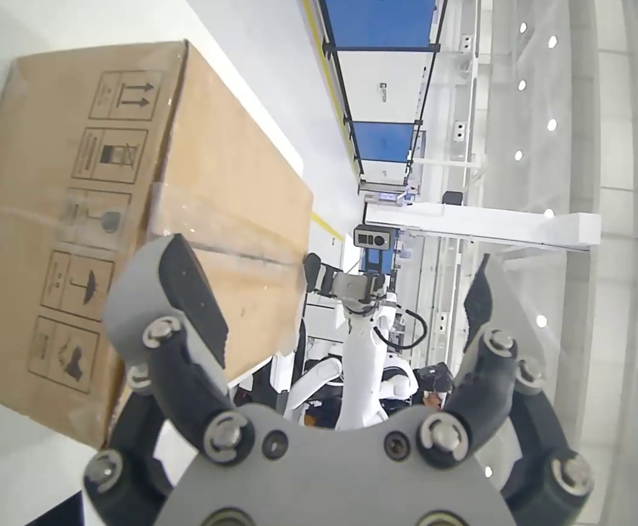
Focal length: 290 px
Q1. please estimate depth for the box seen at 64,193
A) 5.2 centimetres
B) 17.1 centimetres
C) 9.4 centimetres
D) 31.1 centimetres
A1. B

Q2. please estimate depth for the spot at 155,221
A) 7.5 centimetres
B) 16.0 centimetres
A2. B

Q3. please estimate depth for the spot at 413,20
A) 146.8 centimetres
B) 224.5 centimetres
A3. B

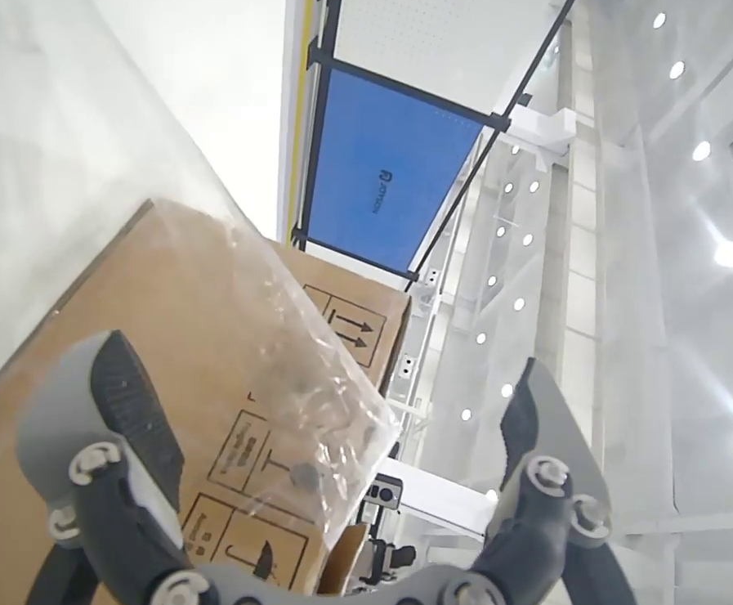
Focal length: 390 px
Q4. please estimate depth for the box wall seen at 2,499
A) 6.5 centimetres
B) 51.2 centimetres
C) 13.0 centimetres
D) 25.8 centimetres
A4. C

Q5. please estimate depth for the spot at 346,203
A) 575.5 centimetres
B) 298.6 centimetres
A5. B

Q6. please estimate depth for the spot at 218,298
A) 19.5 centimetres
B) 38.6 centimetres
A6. A

